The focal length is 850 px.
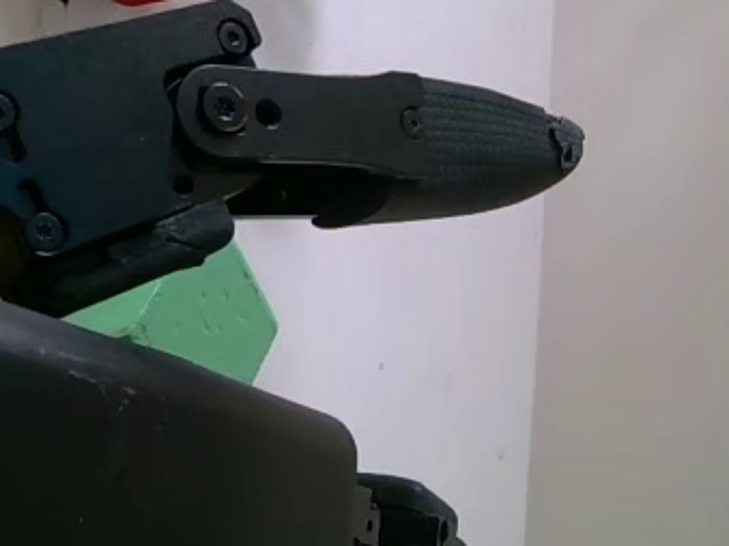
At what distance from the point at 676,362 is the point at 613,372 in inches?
2.23

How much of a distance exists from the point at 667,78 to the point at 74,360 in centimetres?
88.7

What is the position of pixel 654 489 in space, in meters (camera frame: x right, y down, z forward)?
(0.265, 0.197, 0.817)

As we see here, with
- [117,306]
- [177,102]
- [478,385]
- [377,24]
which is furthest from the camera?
[478,385]

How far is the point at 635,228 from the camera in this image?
85.1 centimetres

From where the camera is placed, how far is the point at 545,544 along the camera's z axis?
0.83 meters

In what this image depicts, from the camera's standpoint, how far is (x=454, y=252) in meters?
0.53

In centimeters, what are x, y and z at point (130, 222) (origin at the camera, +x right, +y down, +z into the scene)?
(-2.4, -0.5, 8.4)

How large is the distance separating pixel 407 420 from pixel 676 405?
0.45 metres

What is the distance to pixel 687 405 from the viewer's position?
0.82 metres

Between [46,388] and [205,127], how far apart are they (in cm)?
3.6

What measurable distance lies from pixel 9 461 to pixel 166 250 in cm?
3.2

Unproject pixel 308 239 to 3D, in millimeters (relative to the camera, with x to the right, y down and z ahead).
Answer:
(-24, -14, 351)

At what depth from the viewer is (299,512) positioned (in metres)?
0.09

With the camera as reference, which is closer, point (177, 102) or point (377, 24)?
point (177, 102)

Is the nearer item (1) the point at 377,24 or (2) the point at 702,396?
(1) the point at 377,24

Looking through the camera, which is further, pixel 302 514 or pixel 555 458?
pixel 555 458

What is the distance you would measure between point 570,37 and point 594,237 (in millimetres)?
211

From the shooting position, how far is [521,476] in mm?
691

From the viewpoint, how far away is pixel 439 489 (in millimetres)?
508

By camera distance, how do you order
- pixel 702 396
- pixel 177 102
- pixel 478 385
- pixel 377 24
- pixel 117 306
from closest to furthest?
pixel 177 102 → pixel 117 306 → pixel 377 24 → pixel 478 385 → pixel 702 396

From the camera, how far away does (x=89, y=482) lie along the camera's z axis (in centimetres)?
6.5

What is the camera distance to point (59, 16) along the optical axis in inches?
8.39
